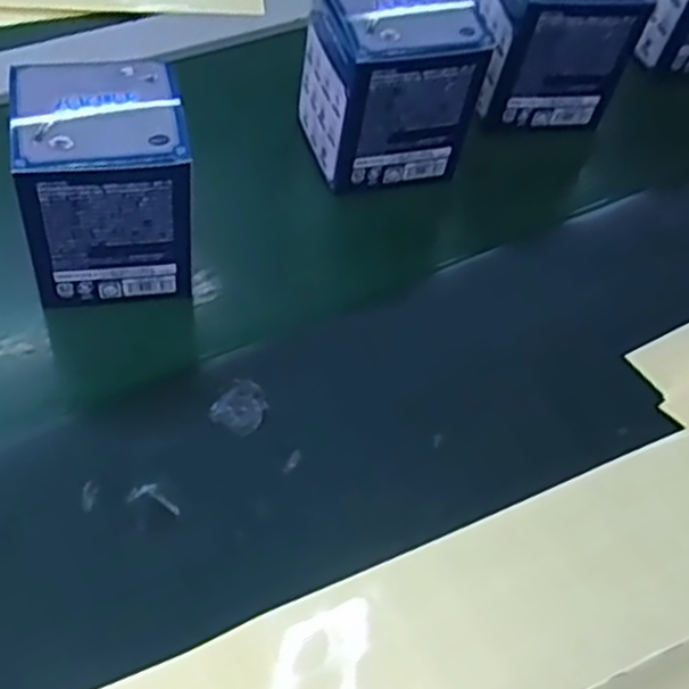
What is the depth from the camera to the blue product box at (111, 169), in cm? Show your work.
Opposite edges: (101, 62), (101, 305)
Actual size parallel to the image plane ≈ 12.5 cm
Size in the image = 305 - 62 = 243 px
Focal length ≈ 820 px
Depth = focal length · actual size / size in the image = 820 · 12.5 / 243 = 42.2 cm
